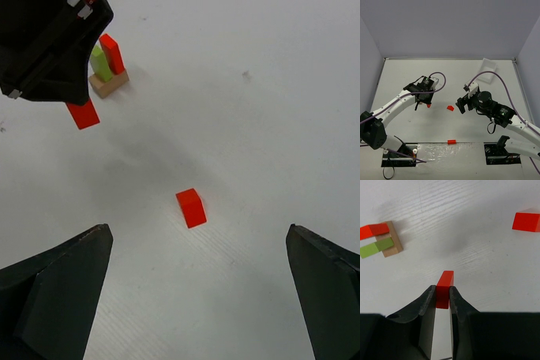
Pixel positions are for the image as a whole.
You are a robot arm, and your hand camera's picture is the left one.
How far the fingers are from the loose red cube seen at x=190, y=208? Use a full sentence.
The separation between the fingertips and the loose red cube seen at x=190, y=208 measures 8.8 inches.
